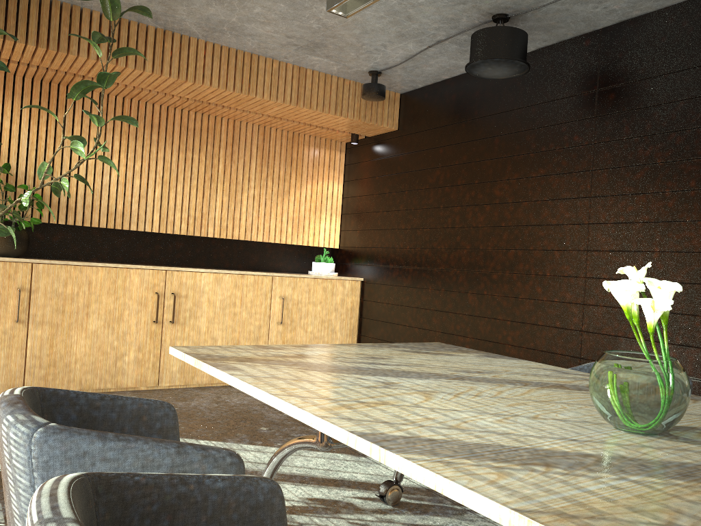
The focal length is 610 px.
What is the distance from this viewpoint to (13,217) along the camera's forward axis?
5.75 metres

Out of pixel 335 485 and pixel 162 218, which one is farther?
pixel 162 218

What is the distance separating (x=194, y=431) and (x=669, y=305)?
391 cm

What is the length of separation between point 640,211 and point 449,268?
83.8 inches

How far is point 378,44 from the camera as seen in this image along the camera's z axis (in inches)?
224

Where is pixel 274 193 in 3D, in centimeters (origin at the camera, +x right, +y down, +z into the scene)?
(-95, -87, 759)

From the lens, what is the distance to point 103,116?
647 centimetres

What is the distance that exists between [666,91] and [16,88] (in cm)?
587

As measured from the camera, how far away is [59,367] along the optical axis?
226 inches

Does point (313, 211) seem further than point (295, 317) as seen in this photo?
Yes

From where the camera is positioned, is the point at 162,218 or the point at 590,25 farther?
the point at 162,218

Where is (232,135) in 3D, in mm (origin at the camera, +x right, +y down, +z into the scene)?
(-1414, -1521, 7271)

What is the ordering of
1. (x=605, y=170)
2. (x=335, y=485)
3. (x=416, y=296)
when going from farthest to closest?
(x=416, y=296) → (x=605, y=170) → (x=335, y=485)

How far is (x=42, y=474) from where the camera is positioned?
1544 millimetres

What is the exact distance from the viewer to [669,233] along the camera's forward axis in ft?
14.5

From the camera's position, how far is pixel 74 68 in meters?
5.62

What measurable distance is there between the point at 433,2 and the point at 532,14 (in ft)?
2.63

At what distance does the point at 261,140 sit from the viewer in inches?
294

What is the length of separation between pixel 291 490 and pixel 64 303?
3262mm

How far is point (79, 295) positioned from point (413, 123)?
158 inches

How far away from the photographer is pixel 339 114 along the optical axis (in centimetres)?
676

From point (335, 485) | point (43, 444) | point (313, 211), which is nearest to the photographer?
point (43, 444)

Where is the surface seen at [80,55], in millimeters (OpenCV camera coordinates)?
(-2351, -1803, 5285)
